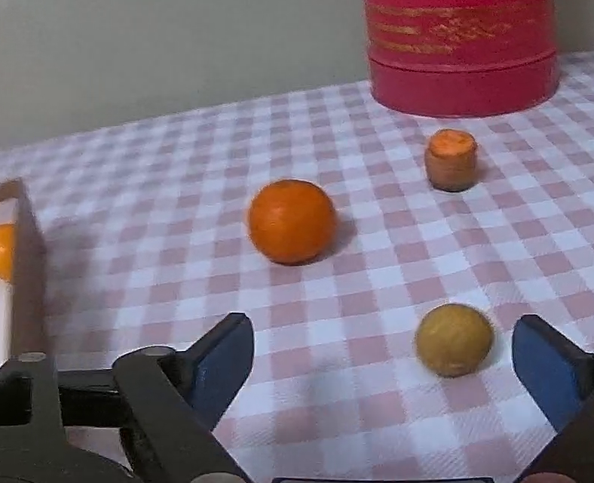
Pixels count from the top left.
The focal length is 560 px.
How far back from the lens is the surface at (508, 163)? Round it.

The camera is separated from the surface at (508, 163) by 31 cm.

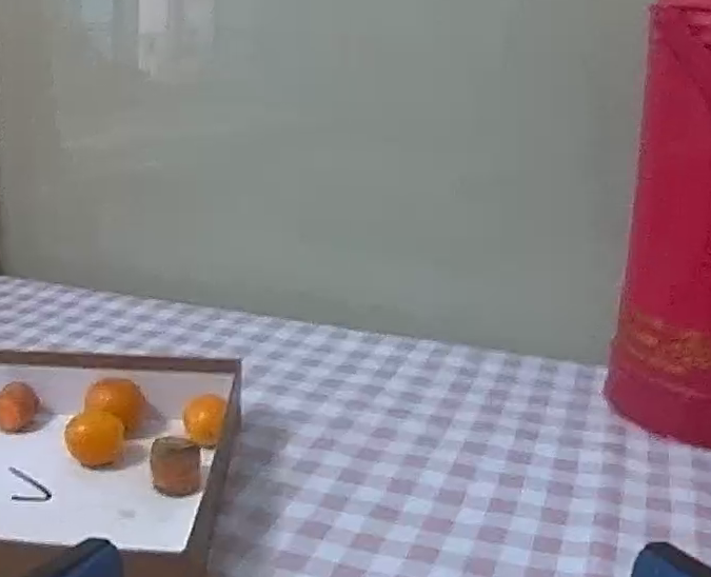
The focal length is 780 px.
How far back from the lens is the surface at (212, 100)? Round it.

The camera is separated from the surface at (212, 100) by 72 cm.

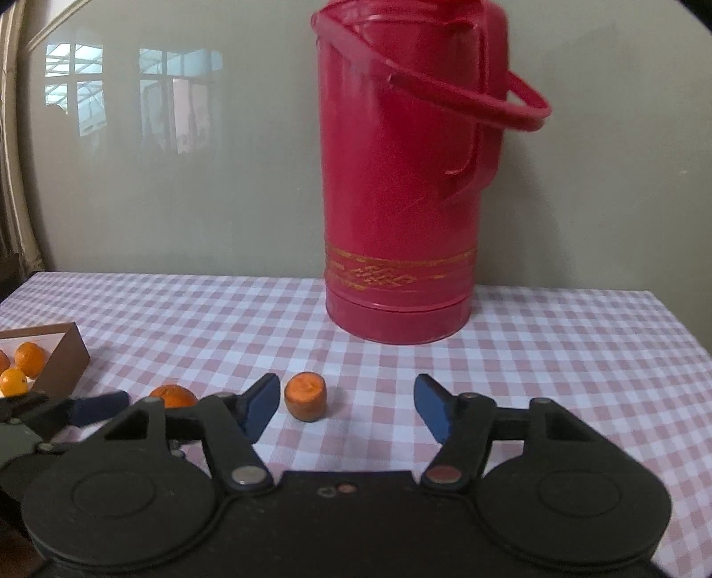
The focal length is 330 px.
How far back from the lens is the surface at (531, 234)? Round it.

The camera is separated from the surface at (531, 234) by 36 cm.

